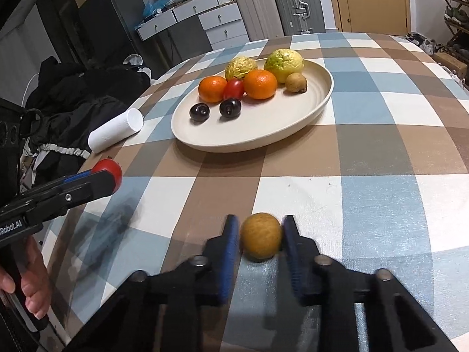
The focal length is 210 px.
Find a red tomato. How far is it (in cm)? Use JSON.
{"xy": [234, 90], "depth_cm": 24.2}
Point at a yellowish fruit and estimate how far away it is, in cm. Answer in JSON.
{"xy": [261, 232], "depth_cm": 11.2}
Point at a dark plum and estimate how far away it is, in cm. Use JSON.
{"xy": [199, 112], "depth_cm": 23.7}
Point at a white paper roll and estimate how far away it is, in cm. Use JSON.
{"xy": [126, 124], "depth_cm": 27.7}
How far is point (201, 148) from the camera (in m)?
0.180
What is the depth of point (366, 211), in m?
0.127
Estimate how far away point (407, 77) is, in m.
0.218
